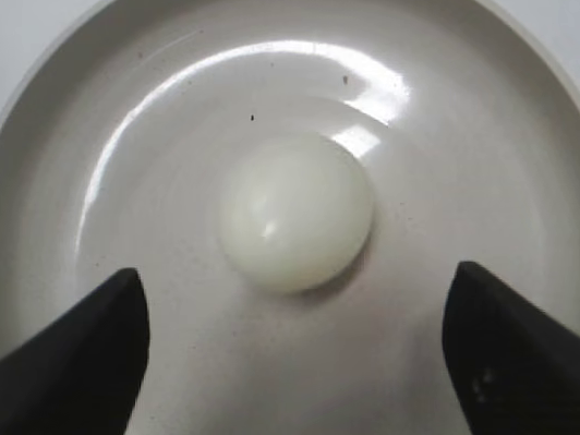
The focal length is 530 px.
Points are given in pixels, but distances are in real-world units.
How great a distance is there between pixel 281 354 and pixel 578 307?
0.310ft

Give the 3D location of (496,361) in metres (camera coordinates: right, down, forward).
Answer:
(0.036, 0.025, 0.094)

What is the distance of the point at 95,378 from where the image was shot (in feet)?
0.314

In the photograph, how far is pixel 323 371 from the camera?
0.180 meters

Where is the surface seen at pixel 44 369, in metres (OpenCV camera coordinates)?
(-0.036, 0.022, 0.082)

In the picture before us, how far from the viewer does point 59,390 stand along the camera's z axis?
0.083 metres

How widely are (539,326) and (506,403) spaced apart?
0.014 meters

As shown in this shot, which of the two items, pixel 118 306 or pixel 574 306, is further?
pixel 574 306

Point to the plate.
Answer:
[518, 131]

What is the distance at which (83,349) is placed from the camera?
91 millimetres

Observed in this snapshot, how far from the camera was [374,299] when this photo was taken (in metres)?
0.179

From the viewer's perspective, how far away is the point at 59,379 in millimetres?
83

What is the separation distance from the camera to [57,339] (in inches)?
3.55

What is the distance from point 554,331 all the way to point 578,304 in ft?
0.284

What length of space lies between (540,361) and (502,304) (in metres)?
0.018

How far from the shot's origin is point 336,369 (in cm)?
17.9

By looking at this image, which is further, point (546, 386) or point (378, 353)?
point (378, 353)
